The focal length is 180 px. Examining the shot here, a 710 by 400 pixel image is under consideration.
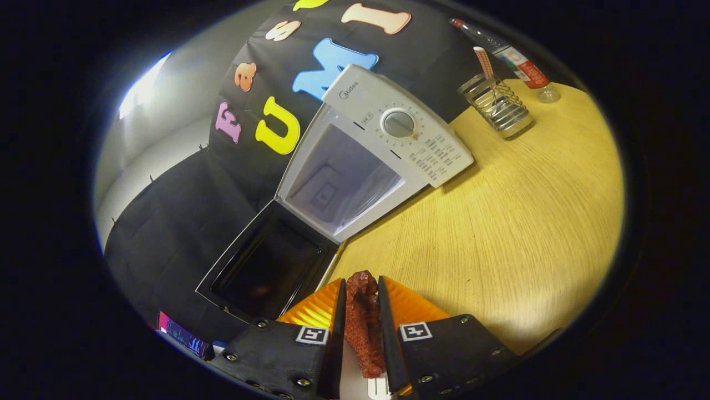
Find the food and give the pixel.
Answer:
(363,323)

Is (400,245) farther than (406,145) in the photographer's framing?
Yes

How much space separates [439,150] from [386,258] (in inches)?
7.63

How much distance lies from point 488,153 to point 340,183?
1.370 ft

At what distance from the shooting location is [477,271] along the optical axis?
122 mm

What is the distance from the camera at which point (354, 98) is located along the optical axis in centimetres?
19.0

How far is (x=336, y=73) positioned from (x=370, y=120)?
21.52 inches

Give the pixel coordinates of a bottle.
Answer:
(516, 60)

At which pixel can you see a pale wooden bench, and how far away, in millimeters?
(498,222), 134 millimeters

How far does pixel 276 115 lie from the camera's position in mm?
722

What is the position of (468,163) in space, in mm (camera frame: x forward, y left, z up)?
(208, -147, 67)

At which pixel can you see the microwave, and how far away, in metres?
(377,144), 0.243 metres

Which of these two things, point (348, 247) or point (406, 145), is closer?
point (406, 145)

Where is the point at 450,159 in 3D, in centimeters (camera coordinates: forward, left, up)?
(21.4, -12.0, 7.2)

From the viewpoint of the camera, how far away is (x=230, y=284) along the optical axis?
0.876 ft

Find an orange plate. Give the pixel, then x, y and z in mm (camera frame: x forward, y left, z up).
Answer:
(410,305), at (94, -31, -70)

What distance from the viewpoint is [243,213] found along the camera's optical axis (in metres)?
1.034

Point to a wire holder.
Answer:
(502,109)

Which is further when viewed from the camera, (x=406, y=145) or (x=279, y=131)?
(x=279, y=131)

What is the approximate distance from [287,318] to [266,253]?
12.43 inches

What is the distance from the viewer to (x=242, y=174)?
107.7 cm

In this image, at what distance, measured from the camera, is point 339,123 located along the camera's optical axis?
237 millimetres

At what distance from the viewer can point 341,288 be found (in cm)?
12.4
